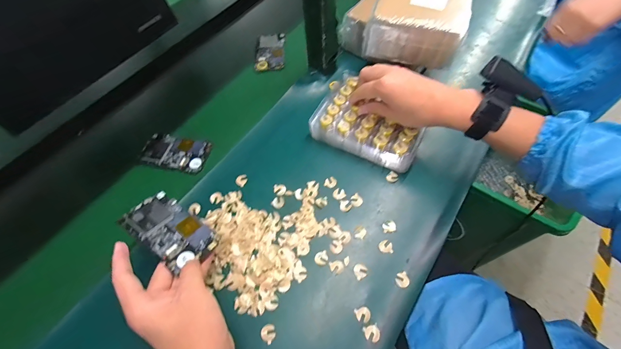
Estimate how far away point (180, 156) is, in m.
0.51
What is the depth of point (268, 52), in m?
0.65
